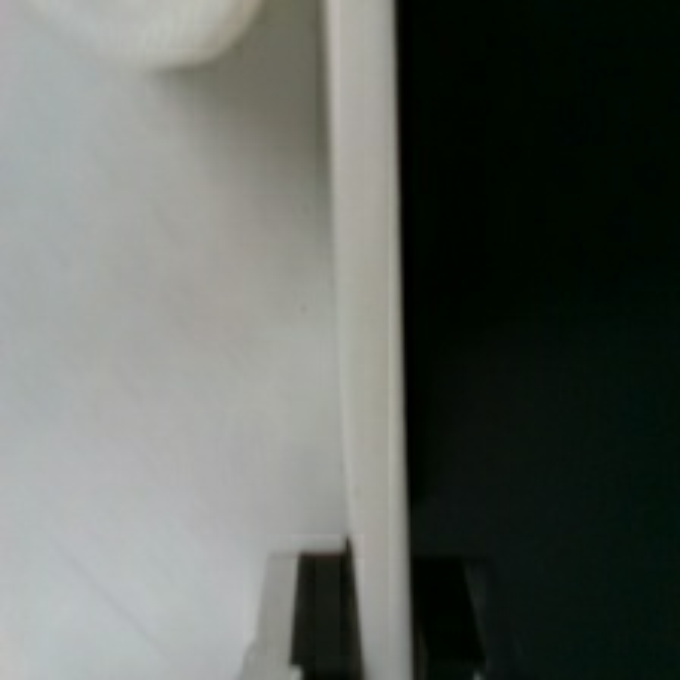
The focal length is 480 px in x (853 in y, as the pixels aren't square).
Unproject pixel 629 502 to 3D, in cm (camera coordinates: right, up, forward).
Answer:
(6.7, -2.2, 11.3)

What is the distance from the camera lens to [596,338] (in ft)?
0.343

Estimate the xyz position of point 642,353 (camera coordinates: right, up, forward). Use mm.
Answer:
(65, -2, 106)

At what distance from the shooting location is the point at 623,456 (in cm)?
11.0

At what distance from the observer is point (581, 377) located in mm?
106

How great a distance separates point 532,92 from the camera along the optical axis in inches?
3.71

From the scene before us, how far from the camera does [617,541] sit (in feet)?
0.376

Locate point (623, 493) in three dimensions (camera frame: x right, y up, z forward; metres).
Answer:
(0.065, -0.021, 0.112)

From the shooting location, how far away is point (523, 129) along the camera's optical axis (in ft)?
0.313

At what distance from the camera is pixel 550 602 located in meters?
0.117

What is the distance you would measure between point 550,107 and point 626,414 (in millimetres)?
44

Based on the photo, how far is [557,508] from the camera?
0.112 m

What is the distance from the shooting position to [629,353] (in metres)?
0.106
